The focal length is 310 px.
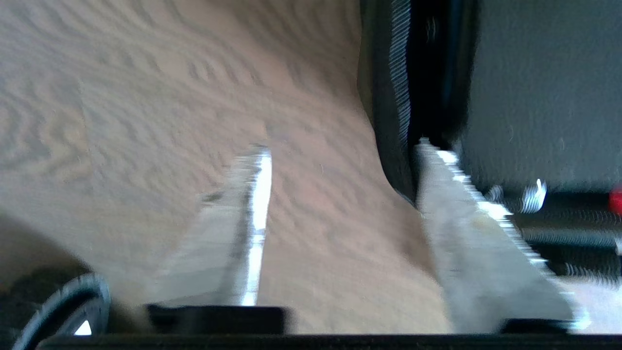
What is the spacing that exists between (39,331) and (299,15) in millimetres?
391

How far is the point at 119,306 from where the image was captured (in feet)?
1.39

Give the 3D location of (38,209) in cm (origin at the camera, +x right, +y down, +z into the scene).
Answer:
(-32.1, 3.8, 36.4)

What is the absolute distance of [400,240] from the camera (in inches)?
12.29

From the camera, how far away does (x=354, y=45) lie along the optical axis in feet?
0.78

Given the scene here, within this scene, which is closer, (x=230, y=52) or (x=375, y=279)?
(x=230, y=52)

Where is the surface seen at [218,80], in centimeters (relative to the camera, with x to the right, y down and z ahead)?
(-8.0, -8.1, 26.6)

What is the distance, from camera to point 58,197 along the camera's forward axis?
0.35 m

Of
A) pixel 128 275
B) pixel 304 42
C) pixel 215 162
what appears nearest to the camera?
pixel 304 42

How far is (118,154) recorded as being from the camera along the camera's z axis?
314 millimetres

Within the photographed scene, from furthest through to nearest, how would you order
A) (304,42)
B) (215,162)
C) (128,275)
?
(128,275)
(215,162)
(304,42)

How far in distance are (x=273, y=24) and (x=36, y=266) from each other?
44.2cm

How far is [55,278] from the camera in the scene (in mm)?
349

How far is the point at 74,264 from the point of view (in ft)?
1.31

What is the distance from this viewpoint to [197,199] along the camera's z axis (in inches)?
12.91

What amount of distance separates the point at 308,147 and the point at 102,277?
1.096 ft

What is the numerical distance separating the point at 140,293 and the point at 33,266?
0.14 metres

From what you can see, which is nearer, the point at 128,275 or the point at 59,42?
the point at 59,42

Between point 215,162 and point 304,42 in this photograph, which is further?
point 215,162

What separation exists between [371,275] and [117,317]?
0.36m

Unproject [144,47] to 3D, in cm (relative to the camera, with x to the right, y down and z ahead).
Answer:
(-14.2, -10.9, 26.2)

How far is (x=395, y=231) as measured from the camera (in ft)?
1.01

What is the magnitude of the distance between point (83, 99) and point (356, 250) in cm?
30.3
